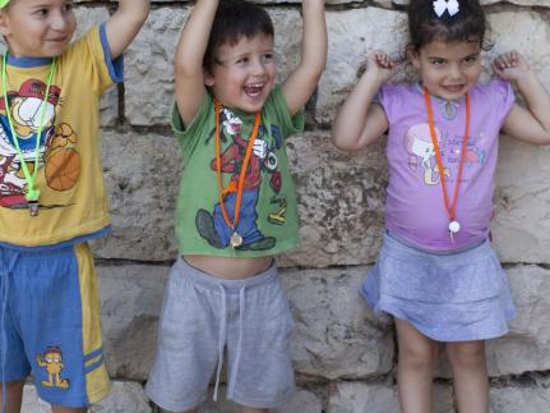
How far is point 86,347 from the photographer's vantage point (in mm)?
3104

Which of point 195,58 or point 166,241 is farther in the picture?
point 166,241

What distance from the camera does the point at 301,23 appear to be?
11.0 ft

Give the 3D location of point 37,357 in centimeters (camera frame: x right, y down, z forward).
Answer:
(-75, 48, 312)

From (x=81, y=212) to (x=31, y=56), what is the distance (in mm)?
499

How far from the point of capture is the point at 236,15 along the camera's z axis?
119 inches

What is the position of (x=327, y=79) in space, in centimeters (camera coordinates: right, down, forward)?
(18, -43, 338)

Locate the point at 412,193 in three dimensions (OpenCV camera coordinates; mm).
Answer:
(449, -42, 3239)

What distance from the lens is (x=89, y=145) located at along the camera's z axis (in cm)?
303

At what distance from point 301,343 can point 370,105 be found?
3.00 feet

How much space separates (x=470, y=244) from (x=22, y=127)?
1.50m

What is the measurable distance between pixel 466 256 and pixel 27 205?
1440 millimetres

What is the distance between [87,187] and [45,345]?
53cm

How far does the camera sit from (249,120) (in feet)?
10.2

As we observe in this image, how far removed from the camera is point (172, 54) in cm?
334

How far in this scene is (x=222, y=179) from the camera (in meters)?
3.06

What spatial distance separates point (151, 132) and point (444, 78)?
1023 mm

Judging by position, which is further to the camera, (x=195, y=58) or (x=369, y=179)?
(x=369, y=179)

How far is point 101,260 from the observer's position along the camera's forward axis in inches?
139

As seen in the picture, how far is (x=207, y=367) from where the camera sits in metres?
3.24
